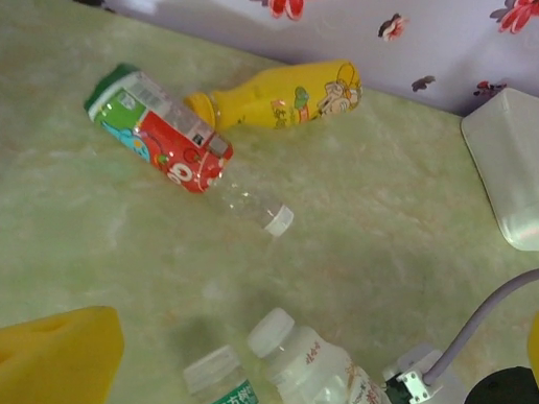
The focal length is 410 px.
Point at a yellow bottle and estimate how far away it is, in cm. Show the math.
Position in the image: (284, 99)
Edges: (270, 69), (278, 128)
Size in pixels = sqrt((278 - 270)^2 + (128 - 69)^2) = 60 px
Physical size ≈ 6.5 cm
Distance = focal length * physical size / size in pixels = 410 * 6.5 / 60 = 44.4 cm
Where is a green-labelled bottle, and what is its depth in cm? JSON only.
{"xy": [224, 401], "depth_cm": 28.6}
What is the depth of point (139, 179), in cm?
37.8
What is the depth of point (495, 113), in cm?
66.5
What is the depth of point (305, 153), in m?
0.501
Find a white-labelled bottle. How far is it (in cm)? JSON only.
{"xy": [320, 380], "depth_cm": 31.7}
